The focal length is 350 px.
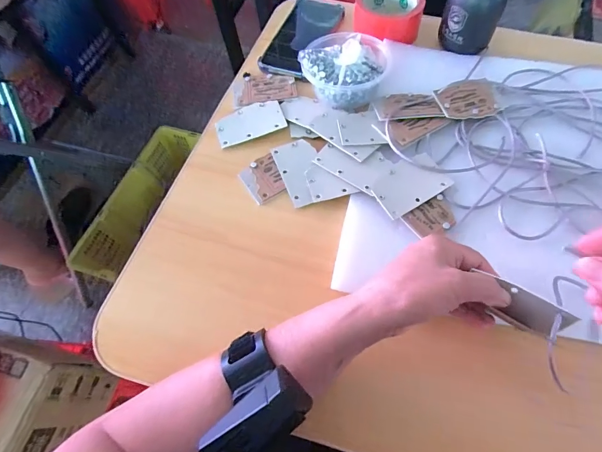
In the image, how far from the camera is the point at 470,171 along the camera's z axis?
37.4 cm

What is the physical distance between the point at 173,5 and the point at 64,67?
21.03 inches

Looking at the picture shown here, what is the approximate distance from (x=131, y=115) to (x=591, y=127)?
1704 millimetres

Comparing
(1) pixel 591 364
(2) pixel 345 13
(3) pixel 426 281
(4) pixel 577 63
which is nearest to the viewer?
(3) pixel 426 281

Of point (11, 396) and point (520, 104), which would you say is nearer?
point (520, 104)

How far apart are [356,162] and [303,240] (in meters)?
0.11

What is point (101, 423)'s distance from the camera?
26.5cm

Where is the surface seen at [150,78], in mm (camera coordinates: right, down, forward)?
(-673, -668, 1647)

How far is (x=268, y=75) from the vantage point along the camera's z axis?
1.603 ft

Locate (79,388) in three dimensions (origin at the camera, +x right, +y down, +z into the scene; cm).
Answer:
(-37.5, 27.9, 63.1)

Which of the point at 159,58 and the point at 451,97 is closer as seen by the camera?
the point at 451,97

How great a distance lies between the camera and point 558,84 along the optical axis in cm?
42.3

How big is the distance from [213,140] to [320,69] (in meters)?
0.16

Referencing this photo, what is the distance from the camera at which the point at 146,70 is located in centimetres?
161.9

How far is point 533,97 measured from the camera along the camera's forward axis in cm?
41.1

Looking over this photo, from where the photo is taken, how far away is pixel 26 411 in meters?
0.56

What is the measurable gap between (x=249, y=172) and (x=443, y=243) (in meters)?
0.24

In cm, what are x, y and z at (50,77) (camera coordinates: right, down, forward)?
(-88.6, -52.9, 132.7)

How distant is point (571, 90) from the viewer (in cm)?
41.2

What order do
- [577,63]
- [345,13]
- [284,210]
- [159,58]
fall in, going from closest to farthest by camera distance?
1. [284,210]
2. [577,63]
3. [345,13]
4. [159,58]

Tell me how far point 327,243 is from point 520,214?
0.677 feet

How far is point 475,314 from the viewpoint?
30.3cm

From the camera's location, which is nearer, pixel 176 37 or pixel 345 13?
pixel 345 13
